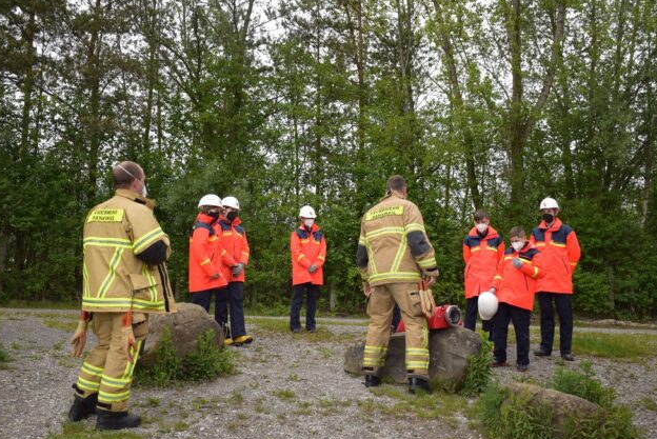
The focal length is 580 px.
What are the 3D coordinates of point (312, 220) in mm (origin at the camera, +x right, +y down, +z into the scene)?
(-301, 19, 10585)

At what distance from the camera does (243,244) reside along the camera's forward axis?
951 cm

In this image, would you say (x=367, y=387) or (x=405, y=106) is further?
(x=405, y=106)

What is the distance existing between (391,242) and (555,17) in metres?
19.2

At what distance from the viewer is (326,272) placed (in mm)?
18653

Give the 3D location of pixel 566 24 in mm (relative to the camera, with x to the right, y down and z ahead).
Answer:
(9175, -7495, 22156)

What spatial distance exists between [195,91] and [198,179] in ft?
19.5

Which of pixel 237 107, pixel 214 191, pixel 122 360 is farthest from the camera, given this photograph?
pixel 237 107

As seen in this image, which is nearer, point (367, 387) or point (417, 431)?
point (417, 431)

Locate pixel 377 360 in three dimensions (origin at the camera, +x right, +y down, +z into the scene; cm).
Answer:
(56, 162, 662)

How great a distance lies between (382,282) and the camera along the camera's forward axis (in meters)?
6.45

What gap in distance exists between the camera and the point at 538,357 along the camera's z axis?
28.8 ft

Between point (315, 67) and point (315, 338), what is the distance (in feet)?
46.6

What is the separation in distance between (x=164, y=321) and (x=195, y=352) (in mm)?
508

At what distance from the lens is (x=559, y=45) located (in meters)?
20.0

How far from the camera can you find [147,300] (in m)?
5.06

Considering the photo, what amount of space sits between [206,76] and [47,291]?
9.82 metres

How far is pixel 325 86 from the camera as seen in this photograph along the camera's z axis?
72.4 feet

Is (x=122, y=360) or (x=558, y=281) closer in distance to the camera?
(x=122, y=360)

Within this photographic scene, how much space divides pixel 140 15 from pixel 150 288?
781 inches

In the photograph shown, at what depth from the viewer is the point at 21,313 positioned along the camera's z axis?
13.8 metres

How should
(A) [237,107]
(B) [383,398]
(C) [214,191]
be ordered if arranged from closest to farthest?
(B) [383,398]
(C) [214,191]
(A) [237,107]

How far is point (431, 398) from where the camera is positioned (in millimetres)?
6143
